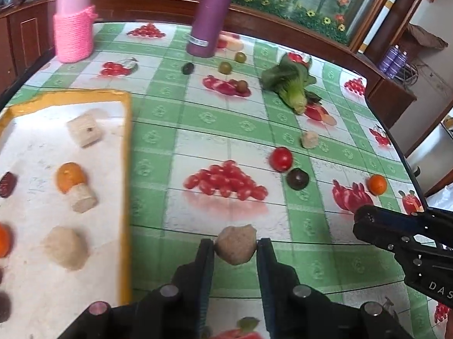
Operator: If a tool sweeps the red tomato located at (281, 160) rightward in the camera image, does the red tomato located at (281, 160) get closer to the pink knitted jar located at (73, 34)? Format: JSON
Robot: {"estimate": "no"}
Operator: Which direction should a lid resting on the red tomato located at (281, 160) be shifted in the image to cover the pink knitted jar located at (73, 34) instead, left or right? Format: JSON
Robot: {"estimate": "left"}
